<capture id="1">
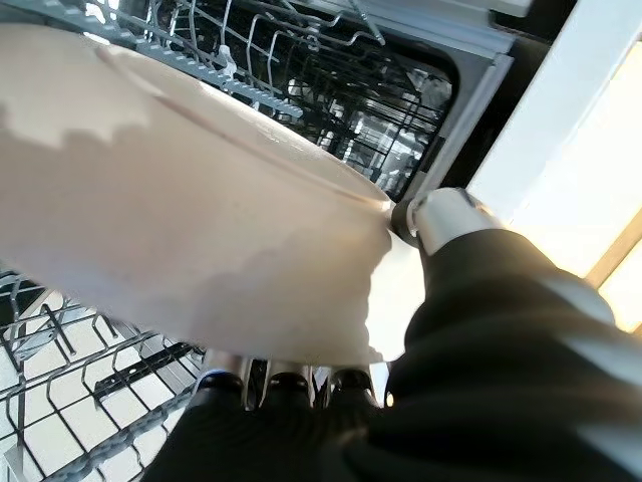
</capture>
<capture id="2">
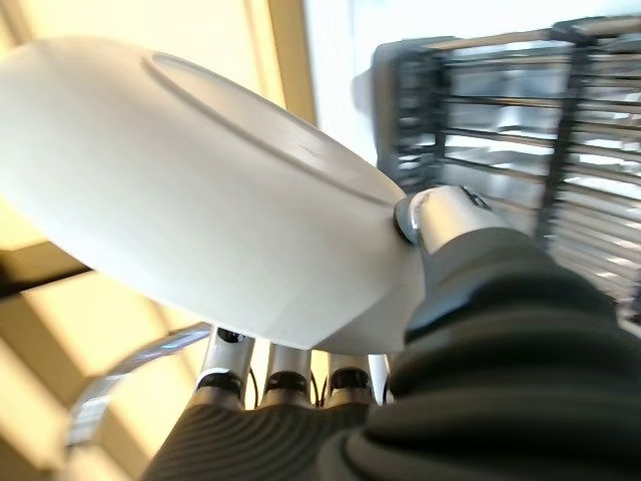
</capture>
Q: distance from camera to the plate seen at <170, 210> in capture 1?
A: 81 millimetres
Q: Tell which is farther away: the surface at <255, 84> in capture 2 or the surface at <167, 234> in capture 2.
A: the surface at <255, 84> in capture 2
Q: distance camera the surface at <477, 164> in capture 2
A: 319 millimetres
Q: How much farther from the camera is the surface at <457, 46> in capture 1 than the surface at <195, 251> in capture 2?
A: 177 millimetres
